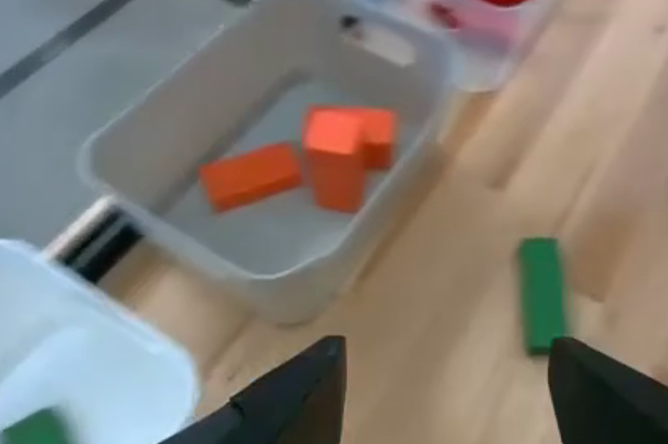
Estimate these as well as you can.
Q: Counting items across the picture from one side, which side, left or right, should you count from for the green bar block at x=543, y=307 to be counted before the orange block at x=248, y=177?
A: Right
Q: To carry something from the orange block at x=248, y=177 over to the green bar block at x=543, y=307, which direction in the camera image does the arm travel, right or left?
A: Right
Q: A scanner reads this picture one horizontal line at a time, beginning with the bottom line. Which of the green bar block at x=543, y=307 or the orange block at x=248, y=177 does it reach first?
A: The green bar block
